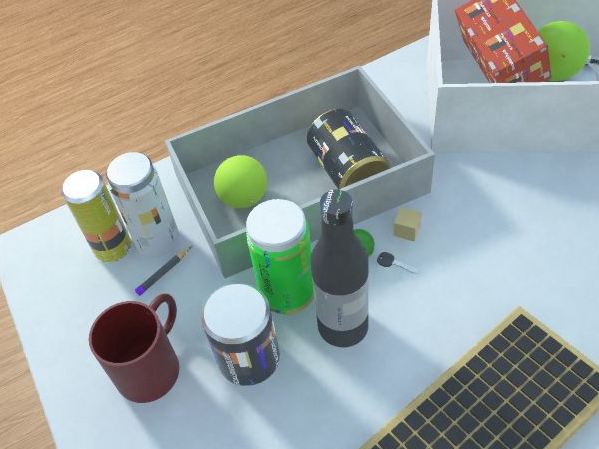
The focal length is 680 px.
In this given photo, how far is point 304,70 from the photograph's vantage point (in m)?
2.074

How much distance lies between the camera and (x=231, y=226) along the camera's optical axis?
919 mm

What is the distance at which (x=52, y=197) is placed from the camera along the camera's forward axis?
6.039 feet

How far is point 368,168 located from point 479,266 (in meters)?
0.183

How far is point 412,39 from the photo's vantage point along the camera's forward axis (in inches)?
83.38

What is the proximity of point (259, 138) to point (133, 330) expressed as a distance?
35.3cm

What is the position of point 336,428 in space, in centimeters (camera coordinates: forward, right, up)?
(74.1, 4.0, -22.1)

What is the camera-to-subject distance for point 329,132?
0.913 meters

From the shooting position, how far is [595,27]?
1.023 metres

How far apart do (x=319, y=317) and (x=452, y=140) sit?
33.9 cm

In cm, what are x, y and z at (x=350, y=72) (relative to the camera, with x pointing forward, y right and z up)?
(98.2, 7.2, 21.7)

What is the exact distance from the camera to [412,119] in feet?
3.341

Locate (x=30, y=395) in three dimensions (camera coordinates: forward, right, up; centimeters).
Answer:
(148.0, -60.0, -38.2)

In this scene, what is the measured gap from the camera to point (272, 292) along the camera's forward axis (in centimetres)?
79.1

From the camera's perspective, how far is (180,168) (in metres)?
0.893

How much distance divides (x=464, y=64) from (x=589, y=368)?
1.711ft
